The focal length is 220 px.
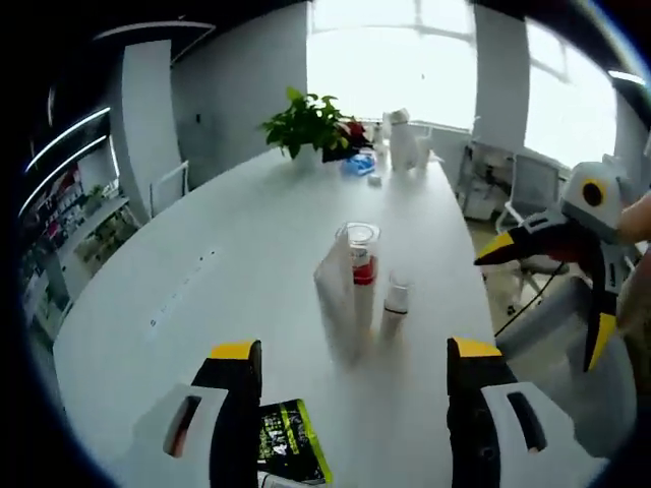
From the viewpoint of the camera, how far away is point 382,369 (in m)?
0.246

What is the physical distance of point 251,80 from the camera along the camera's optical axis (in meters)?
1.731

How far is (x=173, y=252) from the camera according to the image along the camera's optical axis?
45.2 centimetres

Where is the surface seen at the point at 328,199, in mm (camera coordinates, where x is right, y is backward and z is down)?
(-59, -643, -152)

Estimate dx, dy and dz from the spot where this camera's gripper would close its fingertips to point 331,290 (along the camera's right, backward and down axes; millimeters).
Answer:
(-8, -15, -24)

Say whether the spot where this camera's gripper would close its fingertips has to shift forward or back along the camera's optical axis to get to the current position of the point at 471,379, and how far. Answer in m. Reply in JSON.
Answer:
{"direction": "back", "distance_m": 0.060}

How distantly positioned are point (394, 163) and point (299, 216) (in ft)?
1.610

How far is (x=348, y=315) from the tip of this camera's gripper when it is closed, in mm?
55

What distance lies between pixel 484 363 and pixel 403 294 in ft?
0.450

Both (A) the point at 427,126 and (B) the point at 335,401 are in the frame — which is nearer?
(B) the point at 335,401

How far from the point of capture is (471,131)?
1.654 metres

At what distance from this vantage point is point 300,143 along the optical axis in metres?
0.767

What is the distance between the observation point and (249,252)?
44.5cm

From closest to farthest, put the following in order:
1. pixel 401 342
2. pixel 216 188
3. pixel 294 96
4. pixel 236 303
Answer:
1. pixel 401 342
2. pixel 236 303
3. pixel 294 96
4. pixel 216 188

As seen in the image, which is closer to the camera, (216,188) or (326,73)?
(216,188)

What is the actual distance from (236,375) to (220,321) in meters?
0.288

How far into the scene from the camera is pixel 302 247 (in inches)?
17.96

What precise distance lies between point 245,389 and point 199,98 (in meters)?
3.315

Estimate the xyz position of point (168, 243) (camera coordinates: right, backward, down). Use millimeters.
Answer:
(-550, -491, -19)

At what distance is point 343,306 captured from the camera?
165mm

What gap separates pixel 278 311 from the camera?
32.4cm

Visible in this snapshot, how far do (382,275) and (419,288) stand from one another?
0.071 metres

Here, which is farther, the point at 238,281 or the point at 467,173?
the point at 467,173

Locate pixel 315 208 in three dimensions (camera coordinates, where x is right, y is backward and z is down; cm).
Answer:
(-9.0, -59.7, -11.5)

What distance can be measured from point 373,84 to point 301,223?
78.11 inches

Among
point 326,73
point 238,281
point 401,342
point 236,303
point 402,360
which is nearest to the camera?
point 402,360

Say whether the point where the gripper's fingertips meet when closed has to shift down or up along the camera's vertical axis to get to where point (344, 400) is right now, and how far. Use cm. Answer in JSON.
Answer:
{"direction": "down", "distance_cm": 13.1}
